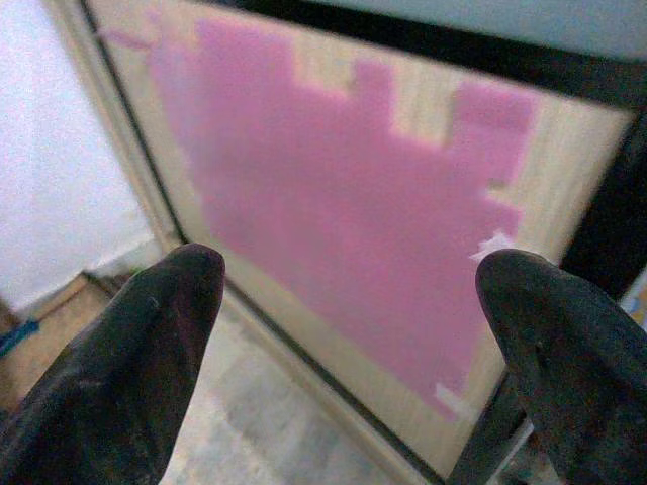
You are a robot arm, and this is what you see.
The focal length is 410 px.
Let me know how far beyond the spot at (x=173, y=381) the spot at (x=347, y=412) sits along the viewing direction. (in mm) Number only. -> 659
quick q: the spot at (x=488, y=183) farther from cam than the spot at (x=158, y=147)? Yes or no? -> no
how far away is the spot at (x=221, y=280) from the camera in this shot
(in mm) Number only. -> 103
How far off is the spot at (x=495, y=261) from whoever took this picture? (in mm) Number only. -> 94
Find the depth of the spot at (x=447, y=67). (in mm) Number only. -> 238
